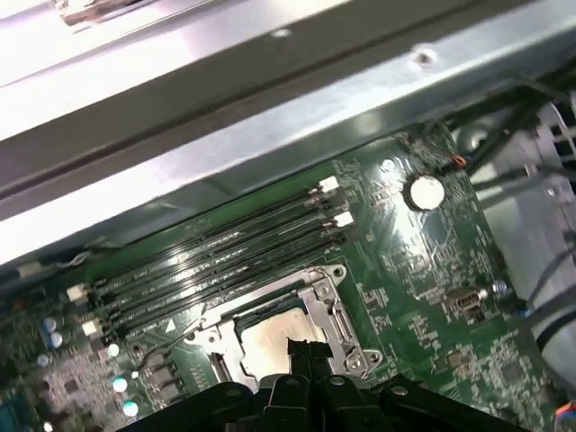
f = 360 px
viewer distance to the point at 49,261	17.2 cm
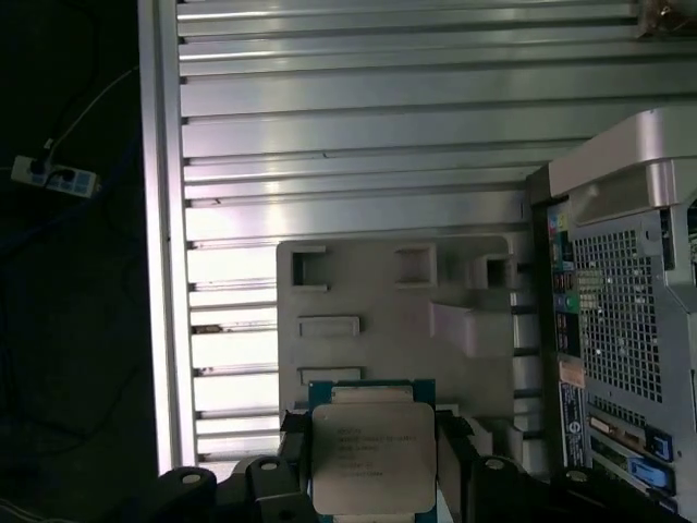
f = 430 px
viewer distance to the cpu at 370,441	14.9 cm
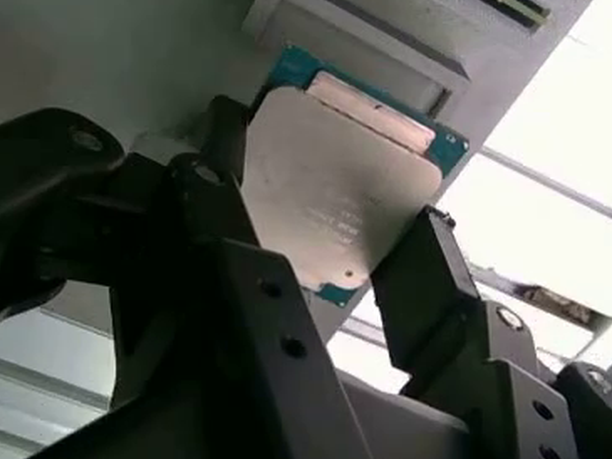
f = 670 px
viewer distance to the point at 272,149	14.2 cm
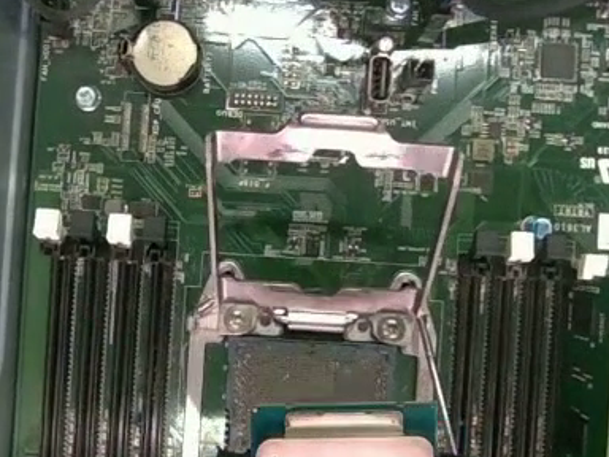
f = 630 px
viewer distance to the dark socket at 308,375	19.2 cm
